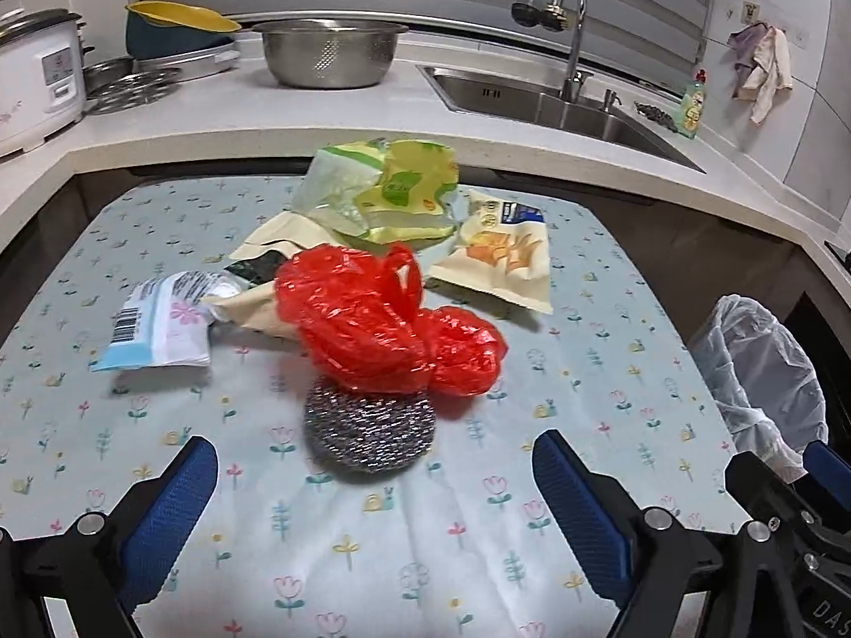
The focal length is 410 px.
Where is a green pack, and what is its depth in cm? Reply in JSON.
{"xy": [396, 187], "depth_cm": 36.0}
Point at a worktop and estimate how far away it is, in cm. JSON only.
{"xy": [237, 113], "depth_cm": 50.6}
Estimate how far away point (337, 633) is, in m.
0.17
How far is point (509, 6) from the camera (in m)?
0.79
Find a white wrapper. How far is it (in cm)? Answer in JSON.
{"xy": [163, 325], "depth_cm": 25.2}
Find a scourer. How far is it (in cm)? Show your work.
Pixel: (371, 431)
Edges: (304, 423), (432, 442)
Size in the image = sqrt((432 - 304)**2 + (442 - 423)**2) = 129 px
True size ~ 7.2 cm
Depth = focal length * true size / size in the image = 410 * 7.2 / 129 = 22.9 cm
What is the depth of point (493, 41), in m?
0.87
